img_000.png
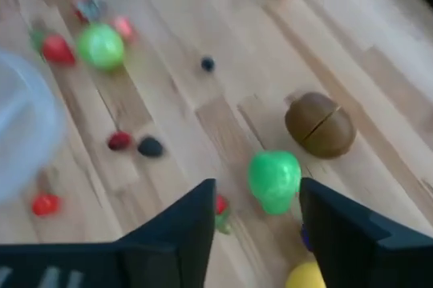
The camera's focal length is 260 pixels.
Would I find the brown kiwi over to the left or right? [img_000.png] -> right
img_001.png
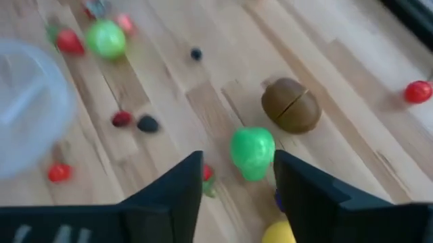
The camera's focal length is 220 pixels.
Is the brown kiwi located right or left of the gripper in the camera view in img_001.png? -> right
